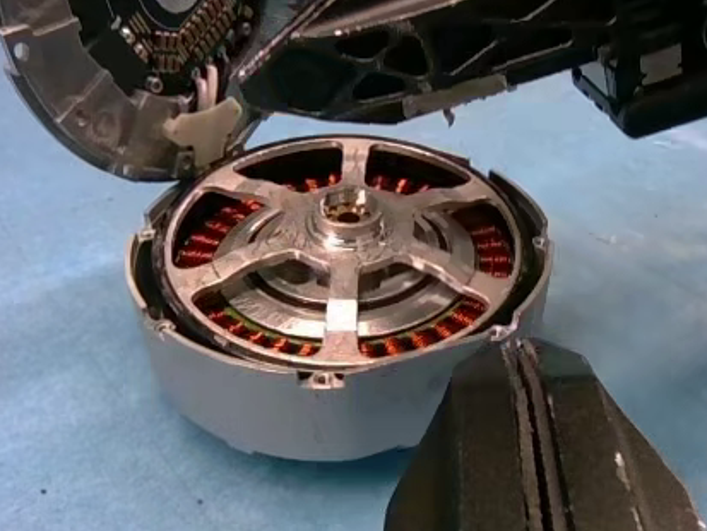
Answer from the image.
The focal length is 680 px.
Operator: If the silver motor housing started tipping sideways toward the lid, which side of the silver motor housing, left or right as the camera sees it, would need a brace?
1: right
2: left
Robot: 2
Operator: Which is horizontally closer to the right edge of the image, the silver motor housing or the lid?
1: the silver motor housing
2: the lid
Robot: 1
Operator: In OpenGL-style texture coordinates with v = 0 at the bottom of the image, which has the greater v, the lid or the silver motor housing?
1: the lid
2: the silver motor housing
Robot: 1
